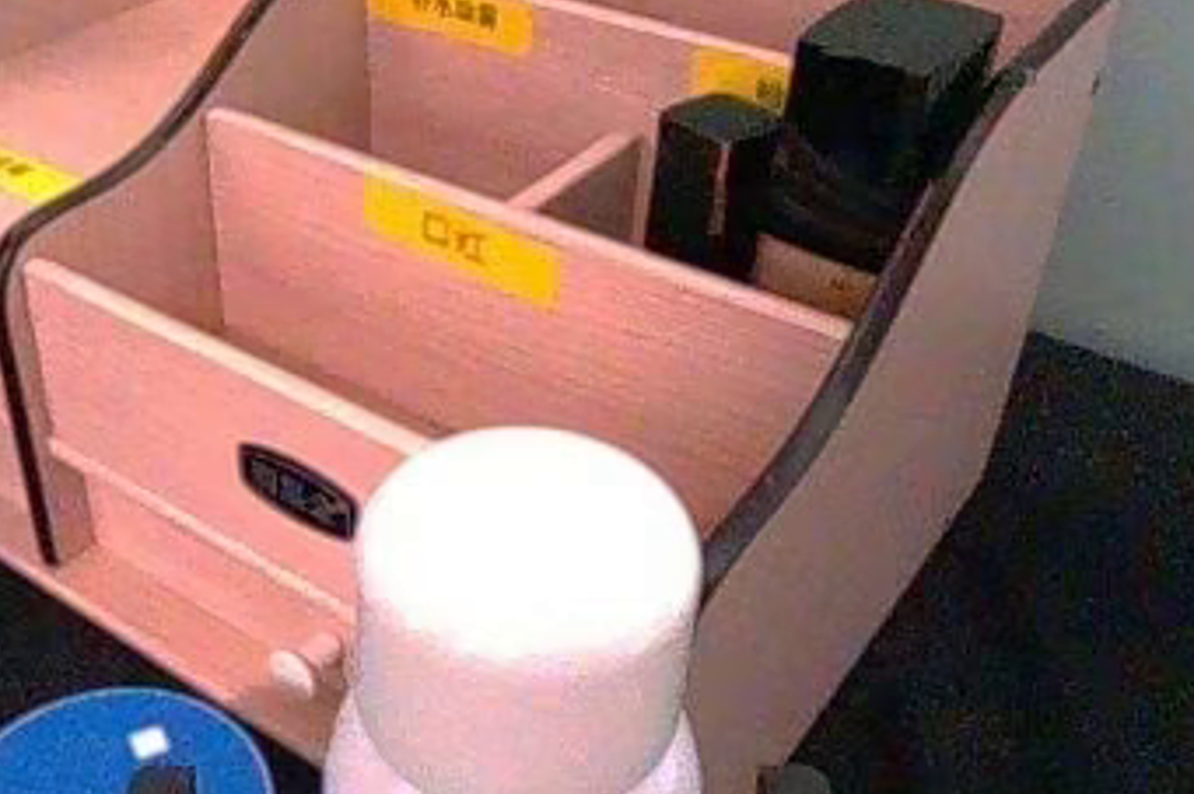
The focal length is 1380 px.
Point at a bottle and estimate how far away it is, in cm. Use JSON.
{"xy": [509, 757], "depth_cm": 13.3}
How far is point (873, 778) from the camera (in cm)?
29.0
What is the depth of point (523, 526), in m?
0.136
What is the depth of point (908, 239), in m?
0.236
